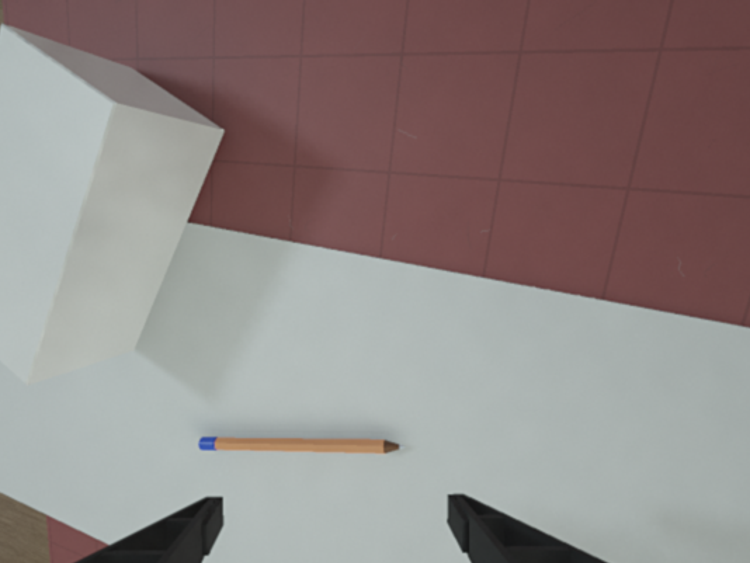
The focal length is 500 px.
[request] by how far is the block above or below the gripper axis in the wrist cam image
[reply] Up 101mm.
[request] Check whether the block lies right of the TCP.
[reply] No.
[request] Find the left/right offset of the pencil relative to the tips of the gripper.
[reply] Left 17mm.
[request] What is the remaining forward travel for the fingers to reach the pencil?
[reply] 89mm.
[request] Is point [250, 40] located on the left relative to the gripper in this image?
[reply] Yes.
